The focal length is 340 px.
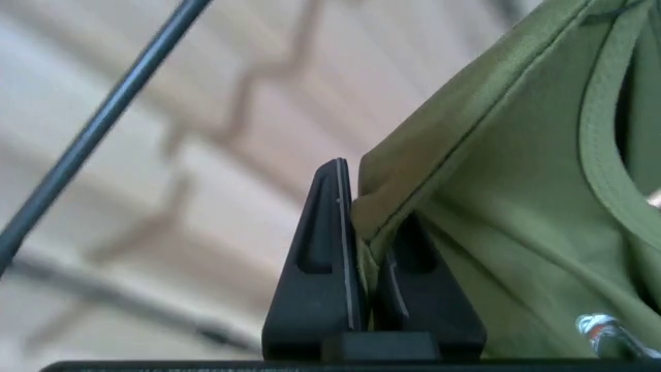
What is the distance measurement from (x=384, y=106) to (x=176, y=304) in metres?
0.578

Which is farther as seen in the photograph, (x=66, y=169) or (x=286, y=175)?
(x=286, y=175)

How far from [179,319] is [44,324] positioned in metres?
0.210

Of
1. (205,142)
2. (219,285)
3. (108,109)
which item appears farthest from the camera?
(219,285)

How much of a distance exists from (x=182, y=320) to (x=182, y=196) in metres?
0.252

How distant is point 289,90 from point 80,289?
516 millimetres

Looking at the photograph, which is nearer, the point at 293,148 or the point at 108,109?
the point at 108,109

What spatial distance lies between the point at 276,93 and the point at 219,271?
0.379 meters

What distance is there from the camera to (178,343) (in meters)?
0.694

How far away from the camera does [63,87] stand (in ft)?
1.521

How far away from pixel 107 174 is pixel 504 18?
2.917ft

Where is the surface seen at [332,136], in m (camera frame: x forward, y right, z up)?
(0.702, 0.006, 0.096)

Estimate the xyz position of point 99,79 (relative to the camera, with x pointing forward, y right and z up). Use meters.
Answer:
(0.485, -0.333, 0.151)

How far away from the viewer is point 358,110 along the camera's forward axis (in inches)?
28.23

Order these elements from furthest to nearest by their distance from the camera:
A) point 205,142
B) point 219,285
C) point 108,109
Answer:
1. point 219,285
2. point 205,142
3. point 108,109

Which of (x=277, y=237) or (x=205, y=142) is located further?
(x=277, y=237)

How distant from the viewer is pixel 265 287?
776 mm

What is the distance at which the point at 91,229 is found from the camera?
542mm

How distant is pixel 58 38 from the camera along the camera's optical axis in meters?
0.453

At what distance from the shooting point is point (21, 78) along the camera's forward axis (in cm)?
44.0

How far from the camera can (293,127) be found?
66.0 cm

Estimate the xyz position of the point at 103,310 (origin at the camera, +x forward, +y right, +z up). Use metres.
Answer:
(0.610, -0.414, -0.234)

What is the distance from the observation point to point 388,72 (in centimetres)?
70.9
